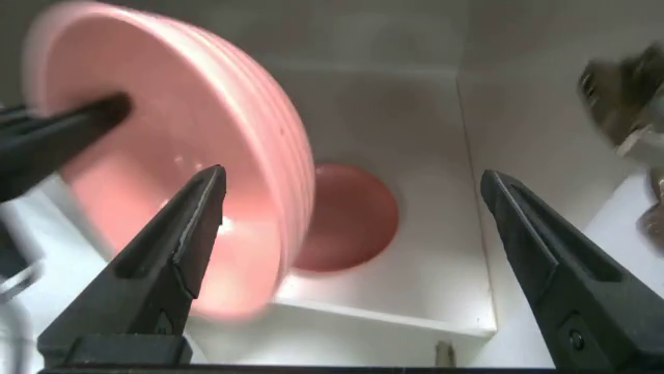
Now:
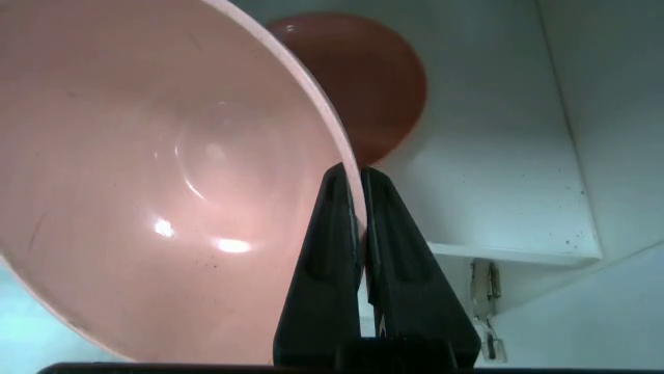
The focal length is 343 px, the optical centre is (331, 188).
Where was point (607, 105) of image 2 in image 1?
[496, 238]
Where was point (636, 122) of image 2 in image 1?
[504, 250]
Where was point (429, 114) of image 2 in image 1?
[400, 232]
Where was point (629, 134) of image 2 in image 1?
[502, 256]
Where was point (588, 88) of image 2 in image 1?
[490, 227]
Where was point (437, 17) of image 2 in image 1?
[410, 167]
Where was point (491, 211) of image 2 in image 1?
[434, 296]
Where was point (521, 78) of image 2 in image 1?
[459, 213]
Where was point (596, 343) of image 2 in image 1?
out of view
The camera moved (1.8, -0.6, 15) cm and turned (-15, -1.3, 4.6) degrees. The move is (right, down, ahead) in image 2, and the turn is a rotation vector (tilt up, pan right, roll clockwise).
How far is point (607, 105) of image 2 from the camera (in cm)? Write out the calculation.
Match in image 1: (496, 238)
Lens distortion: small
With the camera's turn undone = (496, 238) rotated by (15, 1.3, -4.6) degrees = (506, 134)
Disparity in x = 506 - 607 = -101 px
Pixels from centre = 506 - 331 = 175 px
Depth = (focal length * move right - pixels from centre * move ahead) / disparity = (343 * 1.8 - 175 * 15) / (-101) = (617.4 - 2625) / (-101) = -2007.6 / (-101) = 19.9 cm
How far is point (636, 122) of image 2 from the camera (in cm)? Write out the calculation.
Match in image 1: (504, 250)
Lens distortion: small
With the camera's turn undone = (504, 250) rotated by (15, 1.3, -4.6) degrees = (513, 145)
Disparity in x = 513 - 636 = -123 px
Pixels from centre = 513 - 331 = 182 px
Depth = (focal length * move right - pixels from centre * move ahead) / disparity = (343 * 1.8 - 182 * 15) / (-123) = (617.4 - 2730) / (-123) = -2112.6 / (-123) = 17.2 cm
